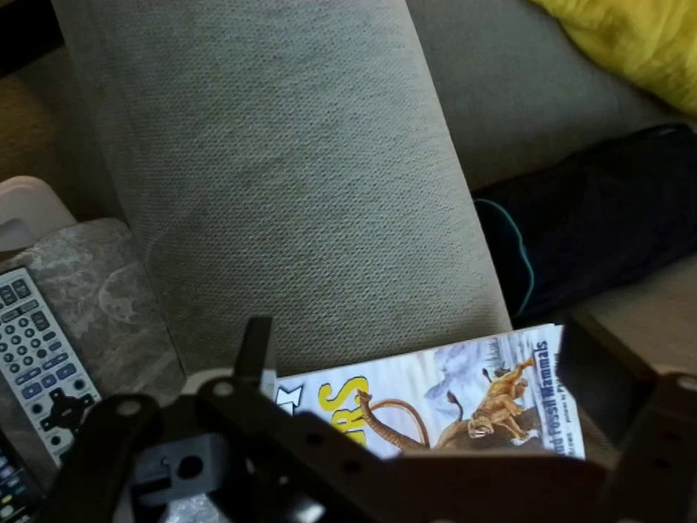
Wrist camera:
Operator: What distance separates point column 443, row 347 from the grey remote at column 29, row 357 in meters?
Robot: About 0.302 meters.
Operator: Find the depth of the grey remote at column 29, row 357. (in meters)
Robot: About 0.384 meters.
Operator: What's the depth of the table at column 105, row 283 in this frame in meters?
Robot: About 0.424 meters.
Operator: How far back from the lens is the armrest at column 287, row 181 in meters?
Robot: About 0.335 meters.
